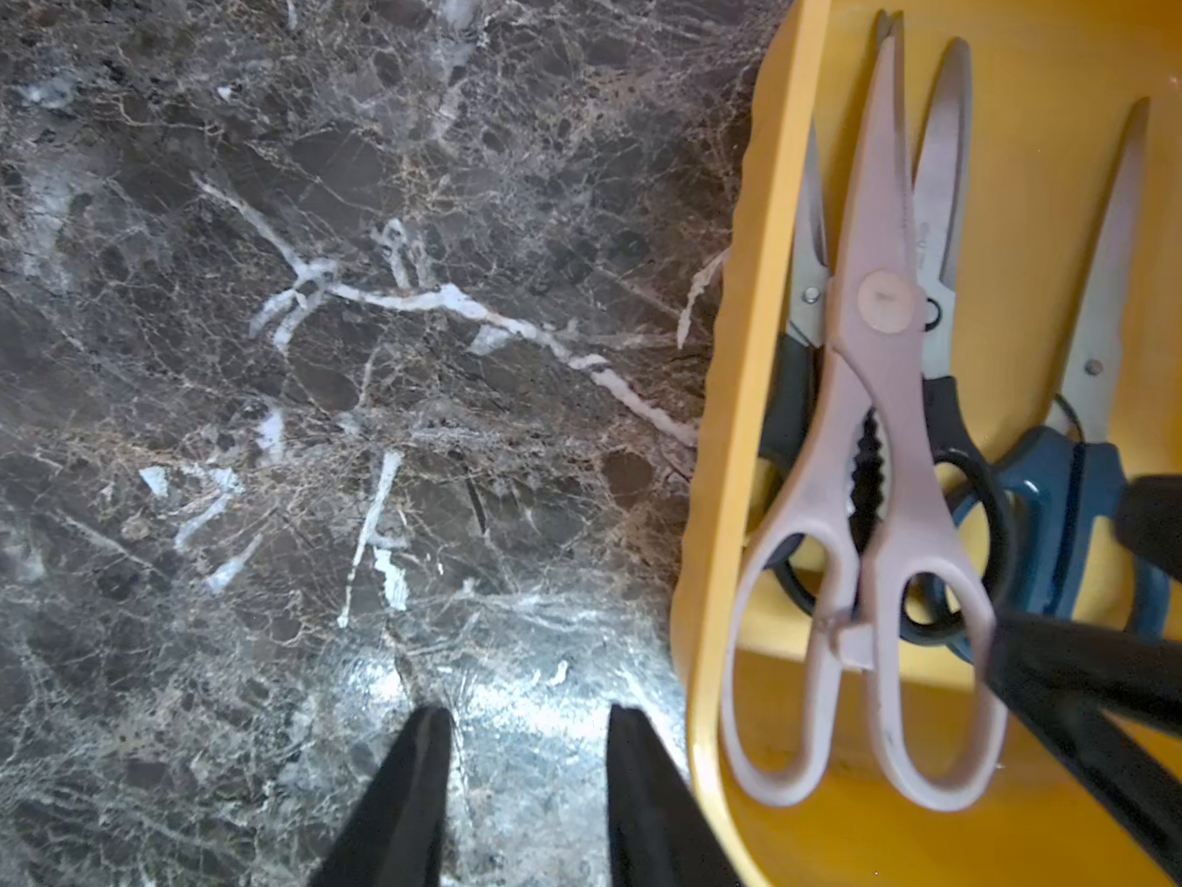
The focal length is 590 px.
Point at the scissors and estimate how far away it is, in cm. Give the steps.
Position in the image: (875, 304)
Edges: (865, 670), (885, 19)
Size in the image = sqrt((885 - 865)**2 + (670 - 19)**2) = 651 px
Actual size ~ 17.5 cm
Depth = focal length * actual size / size in the image = 590 * 17.5 / 651 = 15.9 cm
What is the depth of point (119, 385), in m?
0.186
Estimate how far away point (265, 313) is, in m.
0.186
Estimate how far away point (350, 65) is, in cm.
18.4
